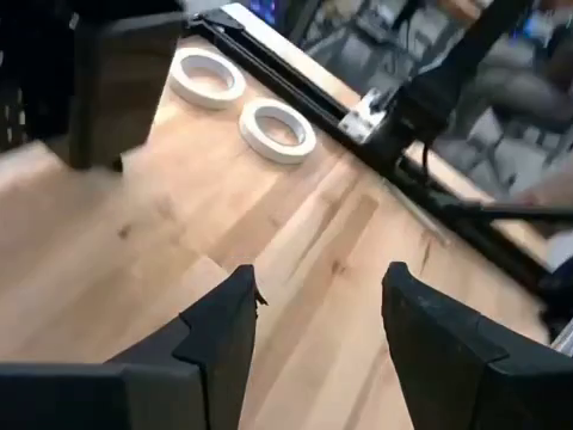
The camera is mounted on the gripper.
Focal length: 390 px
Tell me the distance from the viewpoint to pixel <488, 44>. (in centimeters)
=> Pixel <488, 44> sits about 47.7 centimeters away.
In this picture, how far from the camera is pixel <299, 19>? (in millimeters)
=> I'd say 1915 millimeters.
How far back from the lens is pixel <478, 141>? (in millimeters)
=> 2929 millimeters.
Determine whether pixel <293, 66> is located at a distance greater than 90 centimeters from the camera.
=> no
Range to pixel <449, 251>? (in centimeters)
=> Roughly 58.7 centimeters from the viewpoint.
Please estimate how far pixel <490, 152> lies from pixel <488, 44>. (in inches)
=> I'd say 109.8 inches.
